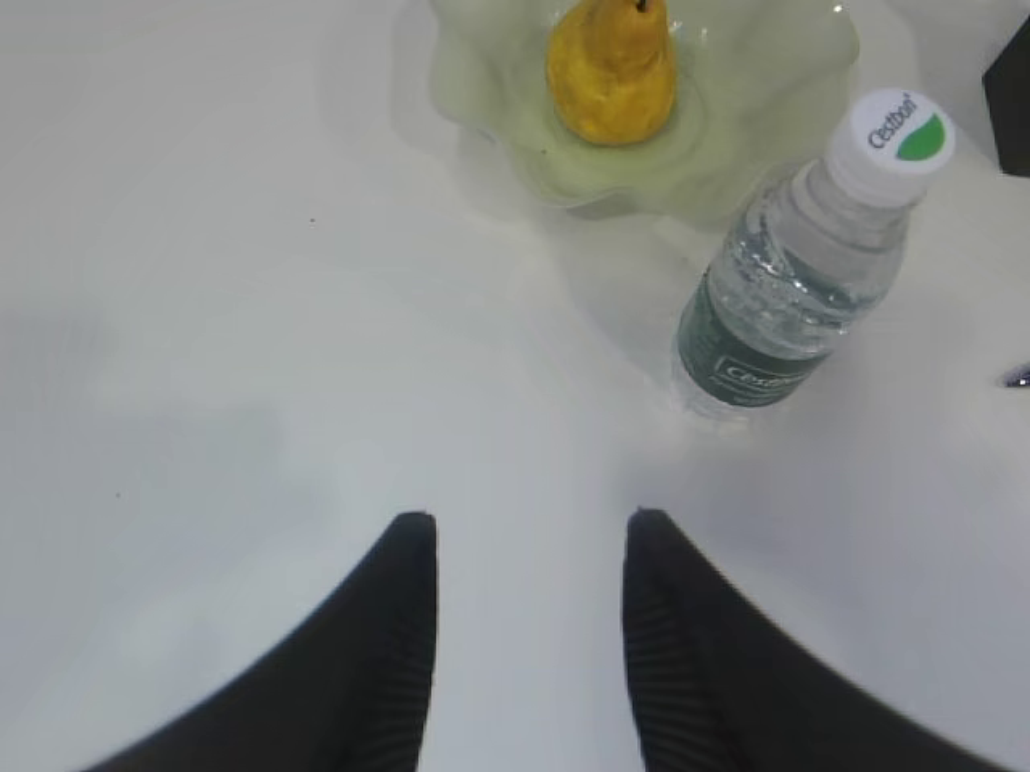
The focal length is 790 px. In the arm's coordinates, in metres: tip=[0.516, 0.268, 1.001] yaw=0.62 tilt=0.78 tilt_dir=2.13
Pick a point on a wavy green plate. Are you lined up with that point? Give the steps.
Wavy green plate: pixel (485, 97)
Spot straight below the gripper: (490, 653)
Gap right in the image ≈ -0.008 m
Gap up in the image ≈ 0.271 m
Image right, in the arm's axes = (cos(yaw), sin(yaw)) = (cos(0.62), sin(0.62)) = (0.814, 0.581)
Image up, in the arm's axes = (-sin(yaw), cos(yaw)) = (-0.581, 0.814)
Move = gap right × image right + gap up × image up = -0.008 × (0.814, 0.581) + 0.271 × (-0.581, 0.814) = (-0.164, 0.216) m
New position = tip + move = (0.516, 0.268) + (-0.164, 0.216) = (0.352, 0.484) m
Distance to move = √((-0.164)² + 0.216²) = 0.271 m
Lined up (within 0.02 m)? 0.271 ≥ 0.02, so no
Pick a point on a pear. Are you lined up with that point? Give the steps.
Pear: pixel (612, 73)
Spot straight below the gripper: (490, 653)
Gap right in the image ≈ 0.053 m
Gap up in the image ≈ 0.263 m
Image right, in the arm's axes = (cos(yaw), sin(yaw)) = (cos(0.62), sin(0.62)) = (0.814, 0.581)
Image up, in the arm's axes = (-sin(yaw), cos(yaw)) = (-0.581, 0.814)
Move = gap right × image right + gap up × image up = 0.053 × (0.814, 0.581) + 0.263 × (-0.581, 0.814) = (-0.110, 0.245) m
New position = tip + move = (0.516, 0.268) + (-0.110, 0.245) = (0.406, 0.513) m
Distance to move = √((-0.110)² + 0.245²) = 0.269 m
Lined up (within 0.02 m)? 0.269 ≥ 0.02, so no
